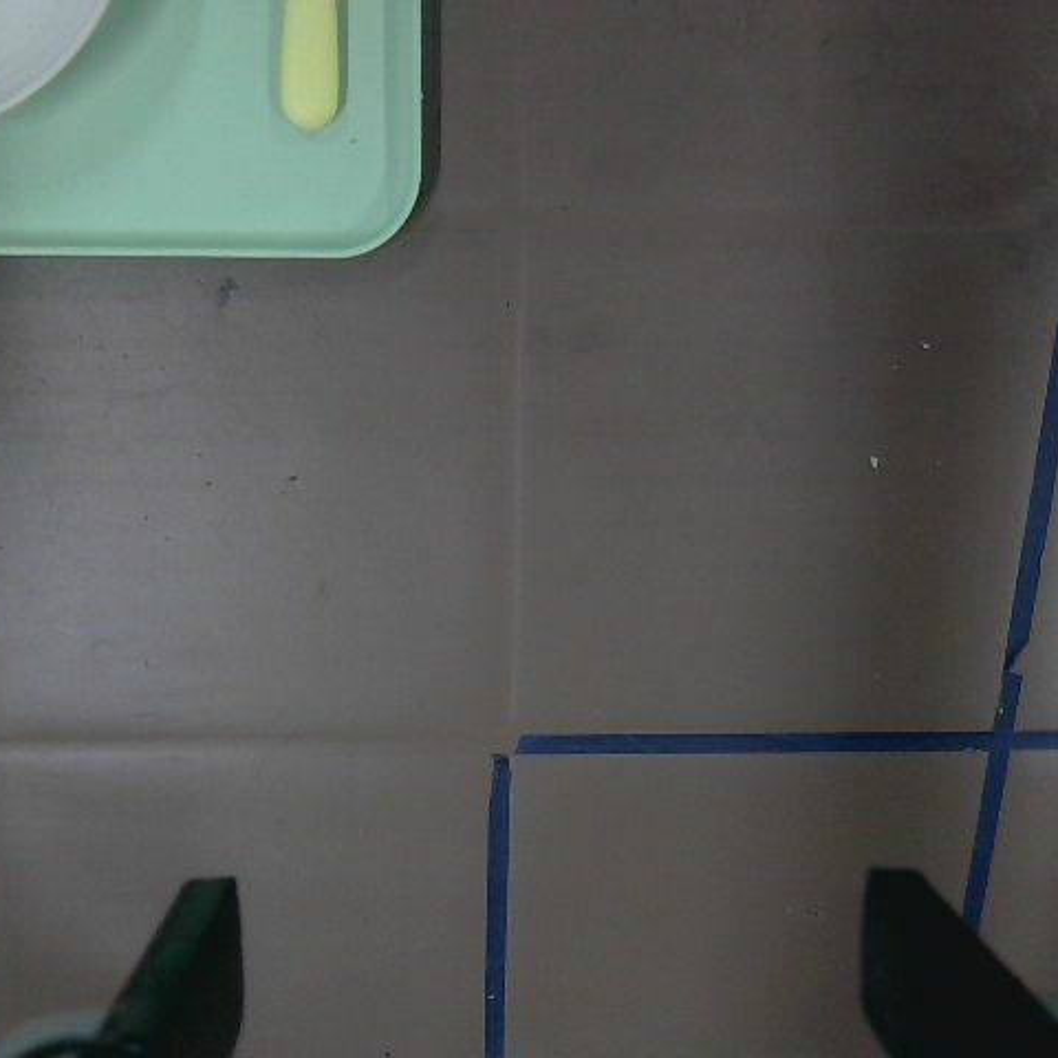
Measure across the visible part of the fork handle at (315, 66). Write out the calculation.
Actual size ≈ 2.3 cm
Edge pixels: (281, 66), (340, 66)
Size in the image = 340 − 281 = 59 px
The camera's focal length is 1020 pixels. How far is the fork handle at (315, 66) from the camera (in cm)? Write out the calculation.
Distance = focal length × actual size / size in the image = 1020 × 2.3 / 59 = 39.8 cm
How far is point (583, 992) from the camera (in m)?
0.52
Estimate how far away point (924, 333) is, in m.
0.43
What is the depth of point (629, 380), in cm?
43.2
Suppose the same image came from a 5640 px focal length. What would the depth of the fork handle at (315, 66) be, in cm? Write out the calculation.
Distance = focal length × actual size / size in the image = 5640 × 2.3 / 59 = 219.9 cm
